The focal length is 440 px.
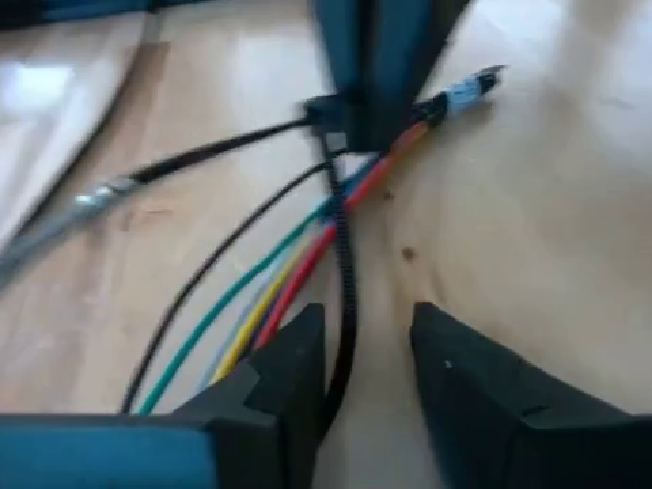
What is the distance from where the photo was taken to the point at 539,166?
0.449 ft

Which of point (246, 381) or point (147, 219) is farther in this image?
point (147, 219)

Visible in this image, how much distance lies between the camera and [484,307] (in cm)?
10.7

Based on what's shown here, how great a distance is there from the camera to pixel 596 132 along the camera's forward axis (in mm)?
145

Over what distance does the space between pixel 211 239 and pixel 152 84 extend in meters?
0.12

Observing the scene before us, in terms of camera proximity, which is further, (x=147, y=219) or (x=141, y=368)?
(x=147, y=219)

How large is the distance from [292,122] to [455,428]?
0.13 m

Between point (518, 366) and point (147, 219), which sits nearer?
point (518, 366)

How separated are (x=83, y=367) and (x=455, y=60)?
7.18 inches

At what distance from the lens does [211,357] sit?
10.5 centimetres

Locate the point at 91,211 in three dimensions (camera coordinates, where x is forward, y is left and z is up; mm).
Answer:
(148, 79, 11)

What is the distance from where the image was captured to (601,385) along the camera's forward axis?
0.09 metres

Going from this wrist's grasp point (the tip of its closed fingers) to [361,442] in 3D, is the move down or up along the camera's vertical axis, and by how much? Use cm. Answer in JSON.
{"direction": "down", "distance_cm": 2.0}

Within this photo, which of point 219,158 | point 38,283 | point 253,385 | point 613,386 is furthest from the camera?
point 219,158

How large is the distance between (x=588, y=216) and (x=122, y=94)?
0.20 m

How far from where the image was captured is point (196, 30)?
0.822ft

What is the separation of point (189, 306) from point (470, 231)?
0.08m

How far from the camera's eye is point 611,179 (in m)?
0.13

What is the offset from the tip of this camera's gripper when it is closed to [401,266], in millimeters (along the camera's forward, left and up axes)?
(9, -10, 14)

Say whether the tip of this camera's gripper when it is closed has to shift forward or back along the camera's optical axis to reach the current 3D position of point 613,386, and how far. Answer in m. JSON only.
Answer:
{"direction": "back", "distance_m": 0.018}

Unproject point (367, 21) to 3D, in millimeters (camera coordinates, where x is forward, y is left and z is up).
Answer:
(94, -9, 48)

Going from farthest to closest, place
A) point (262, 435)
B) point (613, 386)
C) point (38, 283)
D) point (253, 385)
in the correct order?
point (38, 283) → point (613, 386) → point (253, 385) → point (262, 435)

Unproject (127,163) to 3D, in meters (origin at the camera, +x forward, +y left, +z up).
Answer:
(0.166, 0.075, 0.031)

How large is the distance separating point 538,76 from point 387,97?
109mm

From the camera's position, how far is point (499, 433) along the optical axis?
0.06m

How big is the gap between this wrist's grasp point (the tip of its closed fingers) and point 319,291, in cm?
1.6

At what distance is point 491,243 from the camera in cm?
12.0
